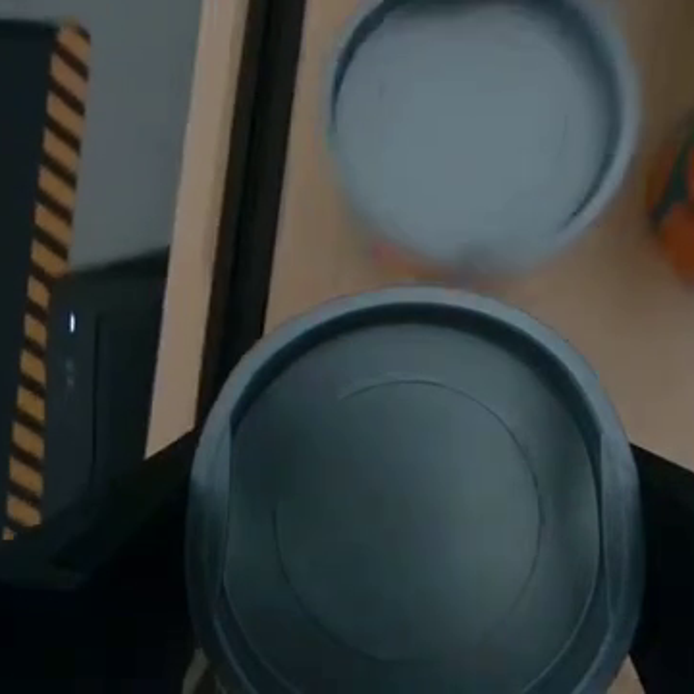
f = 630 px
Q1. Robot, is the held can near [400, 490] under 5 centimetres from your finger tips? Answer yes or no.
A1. yes

